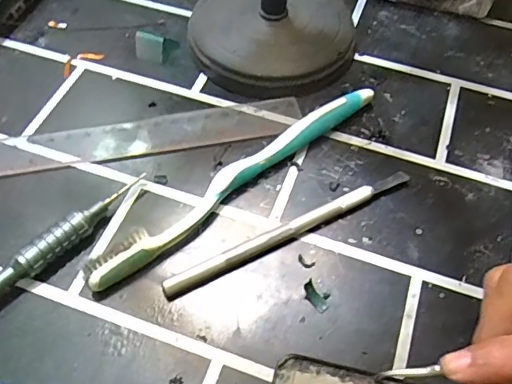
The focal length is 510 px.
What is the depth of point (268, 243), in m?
0.252
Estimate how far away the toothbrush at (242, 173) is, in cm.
26.6
